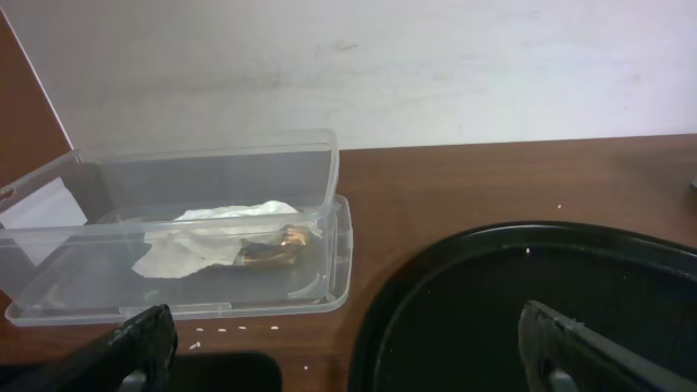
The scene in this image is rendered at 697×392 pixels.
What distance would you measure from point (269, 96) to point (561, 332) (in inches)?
22.94

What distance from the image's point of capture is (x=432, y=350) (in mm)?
275

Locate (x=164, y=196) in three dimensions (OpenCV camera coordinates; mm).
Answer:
(-250, -1, 474)

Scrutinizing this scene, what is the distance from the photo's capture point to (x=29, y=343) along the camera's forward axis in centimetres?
30.7

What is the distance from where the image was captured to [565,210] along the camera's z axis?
430 mm

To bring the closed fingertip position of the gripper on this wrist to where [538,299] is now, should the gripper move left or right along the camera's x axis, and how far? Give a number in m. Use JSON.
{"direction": "right", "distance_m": 0.167}

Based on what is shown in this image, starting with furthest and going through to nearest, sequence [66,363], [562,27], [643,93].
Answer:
1. [643,93]
2. [562,27]
3. [66,363]

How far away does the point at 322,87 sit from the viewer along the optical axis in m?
0.583

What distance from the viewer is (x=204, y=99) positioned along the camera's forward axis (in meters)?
0.600

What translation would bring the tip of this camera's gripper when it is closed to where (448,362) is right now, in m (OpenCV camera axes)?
(0.075, 0.091, 0.170)

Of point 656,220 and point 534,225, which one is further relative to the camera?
point 656,220

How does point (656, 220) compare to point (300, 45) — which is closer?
point (656, 220)

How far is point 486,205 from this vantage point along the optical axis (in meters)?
0.451

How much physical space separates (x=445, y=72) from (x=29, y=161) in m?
0.668

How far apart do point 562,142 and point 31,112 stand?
87.9cm

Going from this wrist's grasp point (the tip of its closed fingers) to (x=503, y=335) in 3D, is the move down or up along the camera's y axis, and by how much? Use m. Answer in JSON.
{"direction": "down", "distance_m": 0.078}

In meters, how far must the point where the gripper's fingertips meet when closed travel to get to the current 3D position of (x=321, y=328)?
0.223

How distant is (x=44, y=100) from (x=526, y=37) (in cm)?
79.5

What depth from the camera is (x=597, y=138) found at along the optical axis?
1.980 ft

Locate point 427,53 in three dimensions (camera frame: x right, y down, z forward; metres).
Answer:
(0.120, -0.223, 0.550)

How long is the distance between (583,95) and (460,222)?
1.136 ft

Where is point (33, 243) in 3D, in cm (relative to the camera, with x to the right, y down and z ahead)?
(-29.2, 4.3, 32.2)

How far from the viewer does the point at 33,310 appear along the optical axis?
1.101ft

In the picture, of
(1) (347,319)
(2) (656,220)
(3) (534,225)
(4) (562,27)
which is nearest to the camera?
(1) (347,319)

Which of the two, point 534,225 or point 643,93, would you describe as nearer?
point 534,225

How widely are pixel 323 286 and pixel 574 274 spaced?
0.237m

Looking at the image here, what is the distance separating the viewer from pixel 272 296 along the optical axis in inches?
13.02
